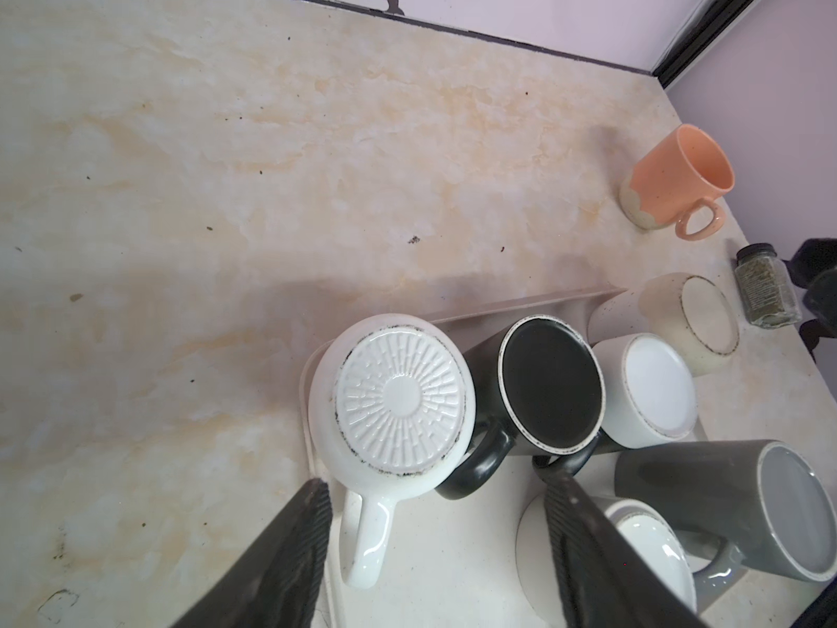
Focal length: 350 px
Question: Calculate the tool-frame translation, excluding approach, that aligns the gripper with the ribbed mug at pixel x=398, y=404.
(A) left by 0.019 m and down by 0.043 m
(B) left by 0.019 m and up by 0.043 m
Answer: (A)

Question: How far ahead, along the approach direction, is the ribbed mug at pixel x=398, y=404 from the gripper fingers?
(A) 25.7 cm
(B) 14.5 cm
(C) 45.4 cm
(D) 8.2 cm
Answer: (D)

